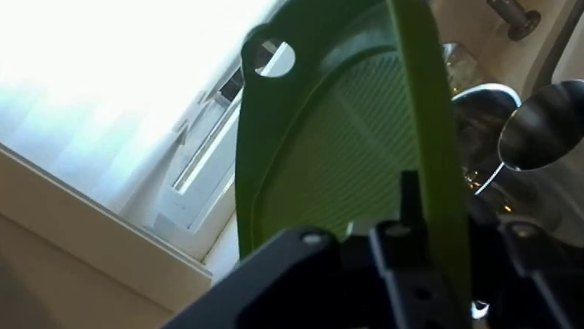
Operator: Depth-wise, the surface at 287,127 or the surface at 131,222: which comes first?
a) the surface at 131,222 b) the surface at 287,127
Robot: b
Operator: How far away from the viewer does the surface at 25,39 sit?
a) 16.6 in b) 24.9 in c) 11.0 in
Robot: b
Operator: How far away from the viewer does the surface at 553,64 sit?
a) 62.3 in b) 40.4 in c) 17.0 in d) 26.2 in
Robot: d
Operator: So which is further, the surface at 54,253 or the surface at 303,83?
a) the surface at 303,83 b) the surface at 54,253
Robot: b
Operator: What's the depth of the surface at 557,128 in this frame?
a) 14.9 in b) 27.5 in
Robot: a
Operator: What is the distance between the surface at 131,222 and the surface at 553,64, measured point to point?
a) 21.4 in b) 44.1 in
Robot: a
